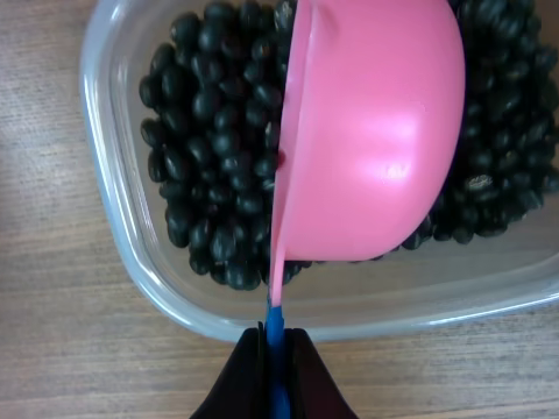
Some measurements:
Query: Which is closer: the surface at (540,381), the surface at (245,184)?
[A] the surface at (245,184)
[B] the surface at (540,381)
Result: A
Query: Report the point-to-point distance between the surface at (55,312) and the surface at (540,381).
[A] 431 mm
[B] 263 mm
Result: B
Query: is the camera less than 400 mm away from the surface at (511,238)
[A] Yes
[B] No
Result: A
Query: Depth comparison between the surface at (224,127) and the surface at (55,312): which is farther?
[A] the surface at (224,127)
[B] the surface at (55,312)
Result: B
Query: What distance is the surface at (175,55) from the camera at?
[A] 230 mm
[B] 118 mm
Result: B
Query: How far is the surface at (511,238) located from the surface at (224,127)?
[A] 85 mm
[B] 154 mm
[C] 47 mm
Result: B
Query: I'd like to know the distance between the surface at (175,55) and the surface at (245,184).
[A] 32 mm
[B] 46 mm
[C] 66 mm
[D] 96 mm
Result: B
